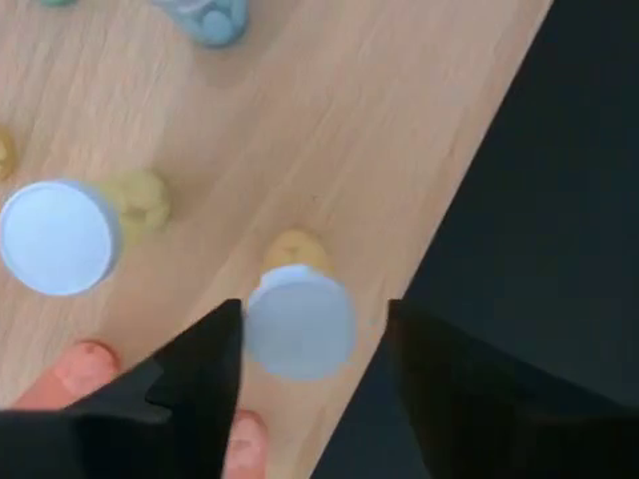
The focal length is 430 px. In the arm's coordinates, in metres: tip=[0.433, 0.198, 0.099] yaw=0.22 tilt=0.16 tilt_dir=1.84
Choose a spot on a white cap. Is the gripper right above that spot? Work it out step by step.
White cap: at (298, 319)
Where the gripper would land: (324, 319)
Offset right in the image ~ -0.007 m
Offset up in the image ~ 0.005 m
Image right, in the arm's axes = (cos(yaw), sin(yaw)) = (cos(0.22), sin(0.22)) = (0.976, 0.218)
Image up, in the arm's axes = (-sin(yaw), cos(yaw)) = (-0.218, 0.976)
Move = offset right * image right + offset up * image up = -0.007 * (0.976, 0.218) + 0.005 * (-0.218, 0.976) = (-0.008, 0.003) m
New position = tip + move = (0.433, 0.198) + (-0.008, 0.003) = (0.425, 0.201) m
Distance to move = sqrt((-0.008)**2 + 0.003**2) = 0.009 m
Lined up (within 0.02 m)? 0.009 < 0.02, so yes
